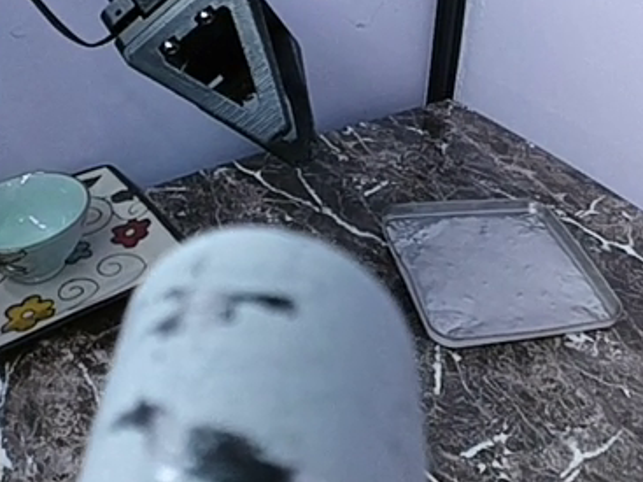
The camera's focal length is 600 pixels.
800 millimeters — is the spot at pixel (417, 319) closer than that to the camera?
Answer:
yes
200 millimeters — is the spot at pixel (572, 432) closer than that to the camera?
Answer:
no
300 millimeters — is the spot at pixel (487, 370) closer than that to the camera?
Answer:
no
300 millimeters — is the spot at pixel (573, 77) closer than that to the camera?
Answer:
no
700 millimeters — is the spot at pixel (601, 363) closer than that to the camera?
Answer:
yes
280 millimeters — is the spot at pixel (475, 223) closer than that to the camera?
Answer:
no
